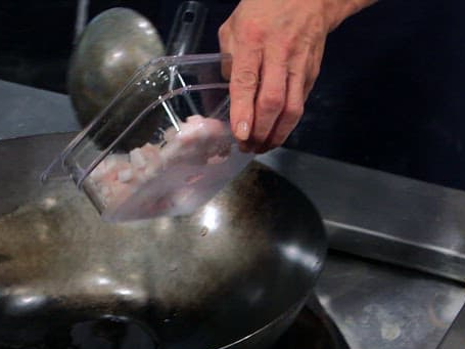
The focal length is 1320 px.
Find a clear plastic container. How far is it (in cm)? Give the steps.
Pixel: (157, 142)
Opposite edges: (92, 200), (229, 62)
Apparent size = √((229 − 92)² + (200 − 62)²) = 194 px
Real size ≈ 15.0 cm
Distance = focal length × real size ÷ apparent size = 1320 × 15.0 ÷ 194 = 102.1 cm
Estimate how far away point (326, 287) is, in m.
1.17
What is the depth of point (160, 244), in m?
1.16
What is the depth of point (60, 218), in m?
1.19
